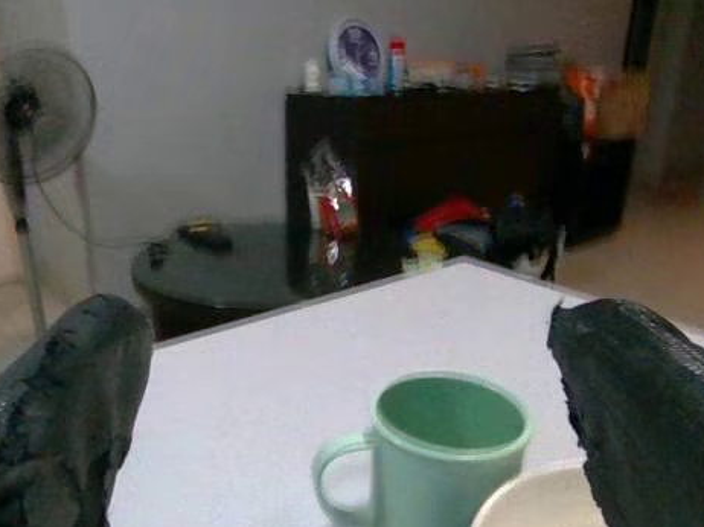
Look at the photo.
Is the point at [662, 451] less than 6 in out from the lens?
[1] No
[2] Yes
2
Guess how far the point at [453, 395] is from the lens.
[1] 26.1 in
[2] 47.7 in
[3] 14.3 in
3
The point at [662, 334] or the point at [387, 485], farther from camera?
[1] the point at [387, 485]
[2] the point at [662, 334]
1
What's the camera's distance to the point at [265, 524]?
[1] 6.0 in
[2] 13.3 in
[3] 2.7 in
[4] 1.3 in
2
